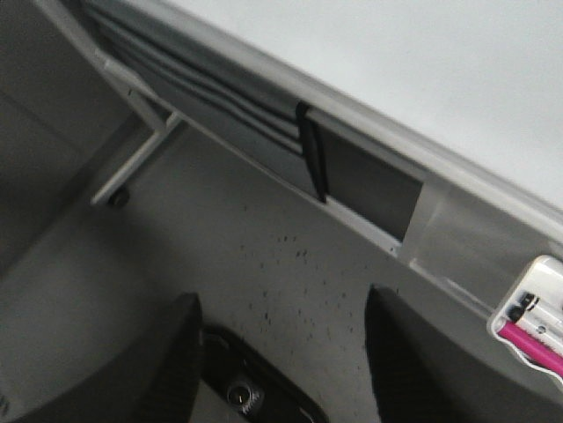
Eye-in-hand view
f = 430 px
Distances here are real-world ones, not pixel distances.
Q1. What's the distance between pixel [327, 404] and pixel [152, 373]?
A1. 97.9 cm

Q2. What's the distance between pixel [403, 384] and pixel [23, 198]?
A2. 121.0 cm

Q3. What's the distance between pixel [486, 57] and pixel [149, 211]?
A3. 108.8 cm

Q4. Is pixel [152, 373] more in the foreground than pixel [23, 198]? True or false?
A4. true

